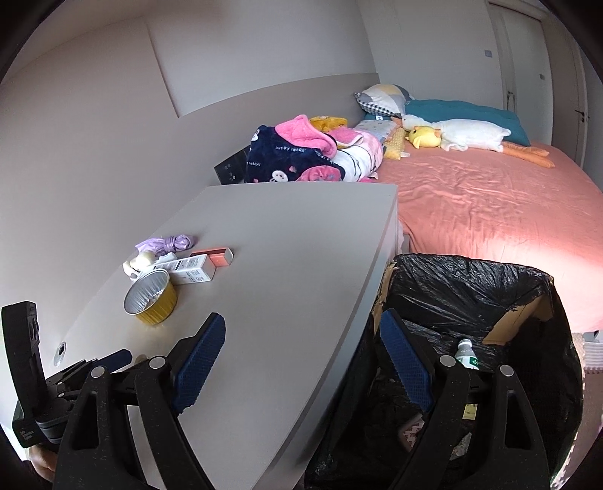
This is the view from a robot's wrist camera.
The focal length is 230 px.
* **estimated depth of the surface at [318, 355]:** 0.18 meters.
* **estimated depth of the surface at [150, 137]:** 0.41 meters.
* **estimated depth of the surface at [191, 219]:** 0.45 meters.
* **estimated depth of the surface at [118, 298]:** 0.32 meters.
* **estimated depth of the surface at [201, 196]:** 0.55 meters.
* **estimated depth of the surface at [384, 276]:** 0.33 meters.
